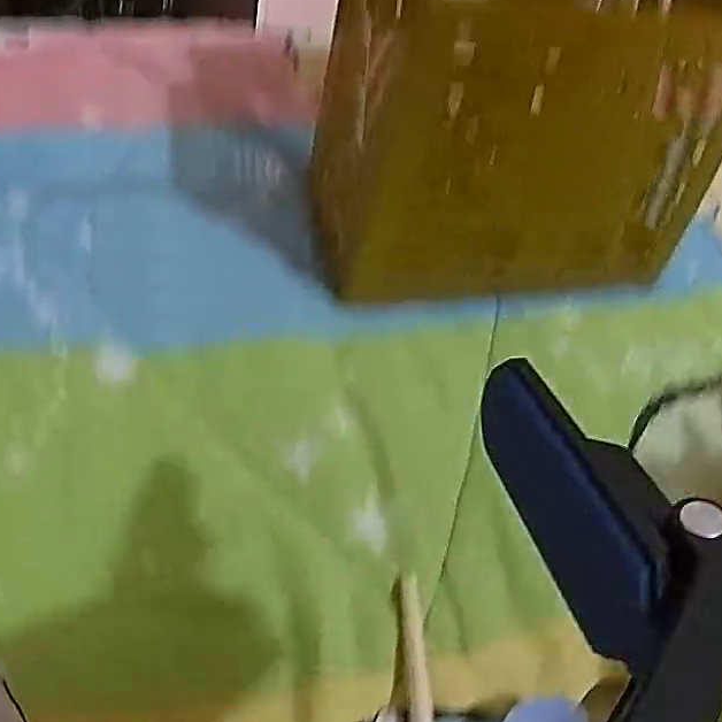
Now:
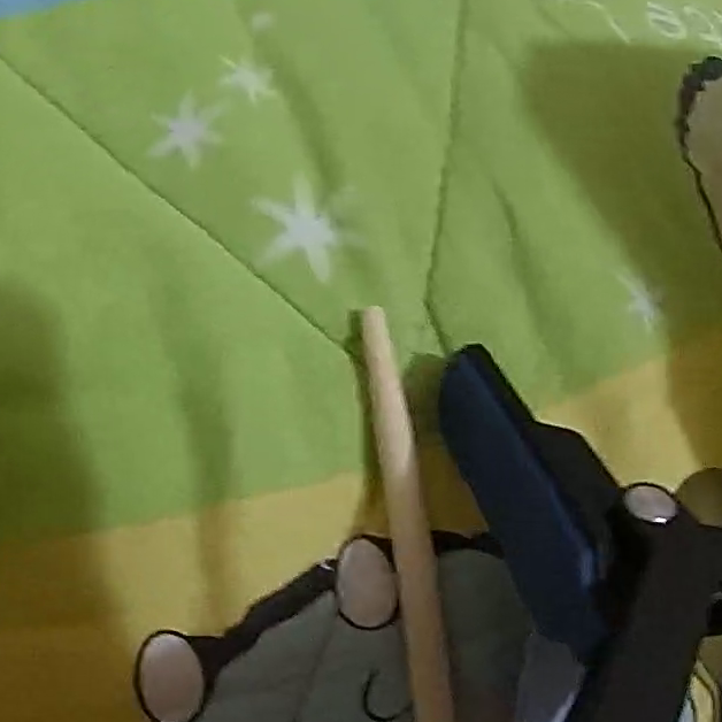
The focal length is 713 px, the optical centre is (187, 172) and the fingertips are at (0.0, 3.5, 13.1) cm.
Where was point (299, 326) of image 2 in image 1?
[361, 583]
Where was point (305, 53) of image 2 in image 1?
[378, 400]
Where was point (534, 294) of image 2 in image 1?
[510, 570]
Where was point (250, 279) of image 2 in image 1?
[333, 553]
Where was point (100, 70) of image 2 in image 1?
[242, 404]
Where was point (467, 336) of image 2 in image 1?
[465, 594]
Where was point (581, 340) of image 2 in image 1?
[537, 601]
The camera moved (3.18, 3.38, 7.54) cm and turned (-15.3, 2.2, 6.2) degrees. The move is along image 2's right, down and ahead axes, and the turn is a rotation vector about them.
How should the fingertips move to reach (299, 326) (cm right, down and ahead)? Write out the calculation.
Match in image 1: (361, 583)
Lens distortion: too large to triangulate
Estimated depth ~ 11.9 cm
Right of the camera = (x - centre x) * depth / focal length = (299 - 187) * 11.9 / 713 = 1.9 cm
Down from the camera = (y - centre y) * depth / focal length = (326 - 172) * 11.9 / 713 = 2.6 cm
Offset = (right, down, depth) - fingertips = (1.9, 2.6, 11.9) - (0.0, 3.5, 13.1) = (1.9, -0.9, -1.2) cm
Is that point where the fingertips would close? maybe
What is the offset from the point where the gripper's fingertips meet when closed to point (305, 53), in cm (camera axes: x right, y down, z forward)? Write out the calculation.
Match in image 1: (378, 400)
Lens distortion: too large to triangulate
Estimated depth ~ 15.6 cm
Right of the camera = (x - centre x) * depth / focal length = (305 - 187) * 15.6 / 713 = 2.6 cm
Down from the camera = (y - centre y) * depth / focal length = (53 - 172) * 15.6 / 713 = -2.6 cm
Offset = (right, down, depth) - fingertips = (2.6, -2.6, 15.6) - (0.0, 3.5, 13.1) = (2.6, -6.1, 2.5) cm
Is that point where the fingertips would close? no
